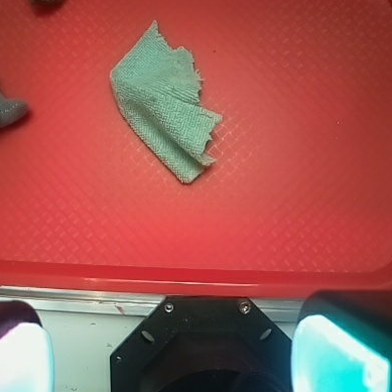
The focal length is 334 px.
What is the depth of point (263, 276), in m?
0.27
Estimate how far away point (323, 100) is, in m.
0.28
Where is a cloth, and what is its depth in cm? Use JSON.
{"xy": [164, 101], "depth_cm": 25.0}
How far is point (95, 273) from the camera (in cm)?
27.6
